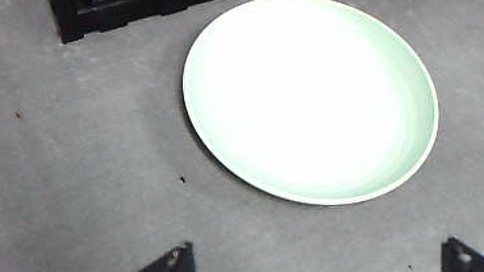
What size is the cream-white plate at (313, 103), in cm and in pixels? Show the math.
Actual size ≈ 19.9 cm
Edges: (194, 42), (425, 157)
Apparent size = √((425 − 194)² + (157 − 42)²) = 258 px
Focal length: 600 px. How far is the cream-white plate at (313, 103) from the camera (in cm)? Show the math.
Depth = focal length × actual size ÷ apparent size = 600 × 19.9 ÷ 258 = 46.3 cm
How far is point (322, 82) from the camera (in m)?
0.493
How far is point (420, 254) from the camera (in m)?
0.430
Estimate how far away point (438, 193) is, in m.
0.462
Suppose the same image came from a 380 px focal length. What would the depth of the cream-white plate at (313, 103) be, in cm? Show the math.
Depth = focal length × actual size ÷ apparent size = 380 × 19.9 ÷ 258 = 29.3 cm
